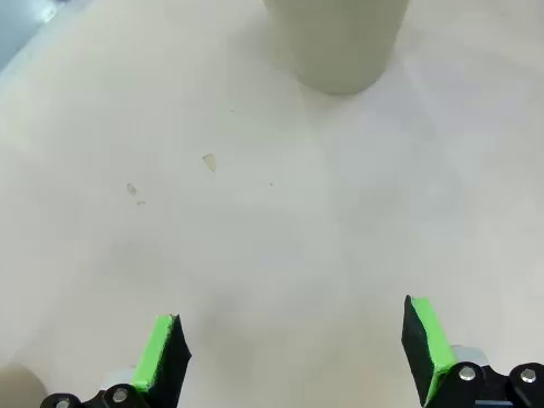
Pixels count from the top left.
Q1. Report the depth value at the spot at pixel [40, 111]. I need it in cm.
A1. approximately 28.7 centimetres

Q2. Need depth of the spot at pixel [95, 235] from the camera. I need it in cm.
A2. approximately 26.6 centimetres

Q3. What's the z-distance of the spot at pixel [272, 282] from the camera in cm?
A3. approximately 24.4 centimetres

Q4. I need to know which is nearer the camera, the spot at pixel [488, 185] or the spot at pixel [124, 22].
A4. the spot at pixel [488, 185]

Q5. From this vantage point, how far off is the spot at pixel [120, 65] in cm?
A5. approximately 27.8 centimetres

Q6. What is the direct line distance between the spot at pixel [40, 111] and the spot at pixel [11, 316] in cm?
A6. approximately 17.2 centimetres

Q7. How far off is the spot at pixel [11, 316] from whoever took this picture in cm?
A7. approximately 27.3 centimetres

